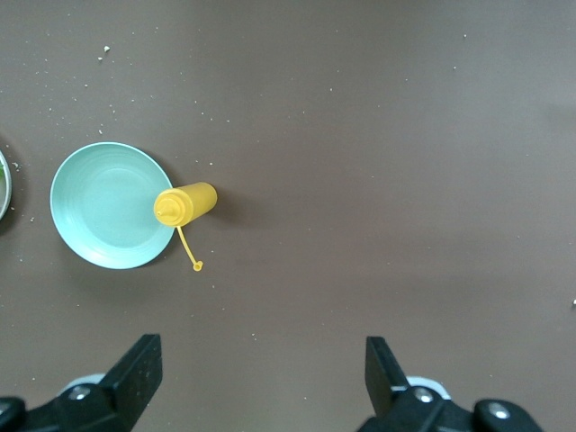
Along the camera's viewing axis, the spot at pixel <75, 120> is 538mm out.
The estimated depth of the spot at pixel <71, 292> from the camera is 589mm.
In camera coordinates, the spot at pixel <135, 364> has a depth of 124mm.
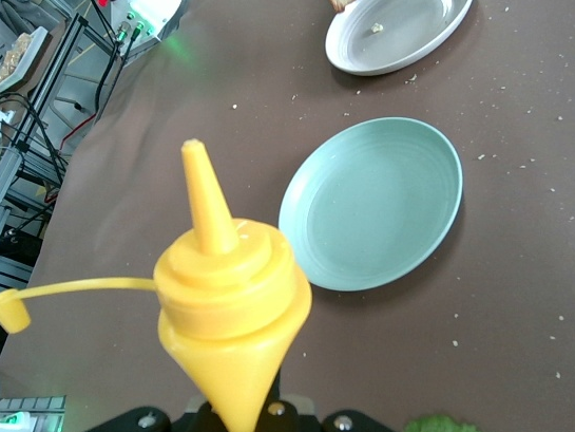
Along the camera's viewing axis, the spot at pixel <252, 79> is 697mm out.
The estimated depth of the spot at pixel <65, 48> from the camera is 1792mm.
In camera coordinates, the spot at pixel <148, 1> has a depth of 1009mm.
